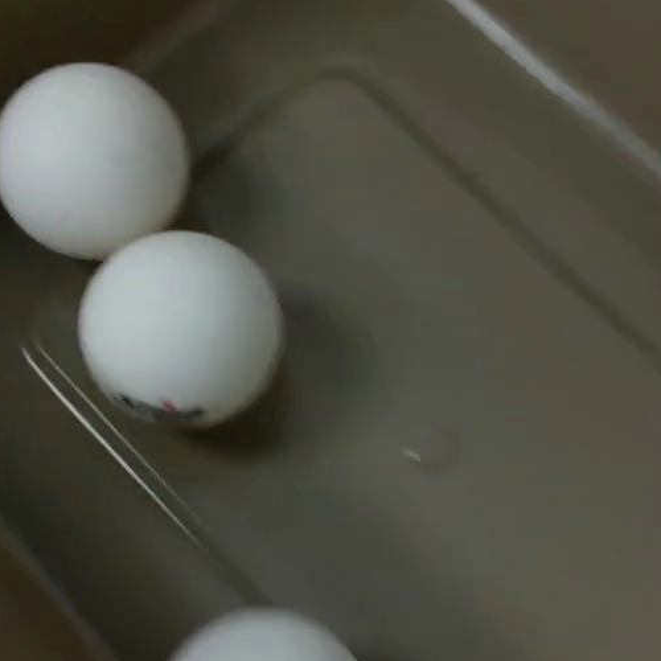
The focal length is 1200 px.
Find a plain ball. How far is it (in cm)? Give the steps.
Pixel: (87, 139)
Edges: (1, 201), (175, 114)
Size in the image = sqrt((175 - 1)**2 + (201 - 114)**2) = 195 px
Real size ~ 4.1 cm
Distance from the camera = focal length * real size / size in the image = 1200 * 4.1 / 195 = 25.2 cm
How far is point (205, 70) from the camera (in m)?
0.289
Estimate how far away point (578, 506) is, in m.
0.260
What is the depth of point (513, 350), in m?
0.270
